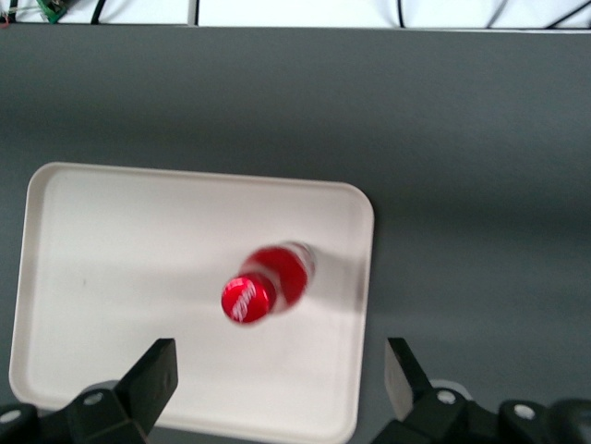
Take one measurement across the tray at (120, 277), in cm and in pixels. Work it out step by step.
Actual span ≈ 38.6 cm
Edges: (17, 287), (365, 318)
Span in pixels = √((365 - 17)² + (318 - 287)²) = 349 px
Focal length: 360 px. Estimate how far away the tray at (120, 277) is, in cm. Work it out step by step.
Depth = focal length × actual span / span in pixels = 360 × 38.6 / 349 = 39.8 cm
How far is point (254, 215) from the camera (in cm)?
37.6
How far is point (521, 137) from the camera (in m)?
0.355
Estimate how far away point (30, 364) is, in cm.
39.6
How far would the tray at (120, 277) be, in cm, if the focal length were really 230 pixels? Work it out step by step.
Depth = focal length × actual span / span in pixels = 230 × 38.6 / 349 = 25.4 cm
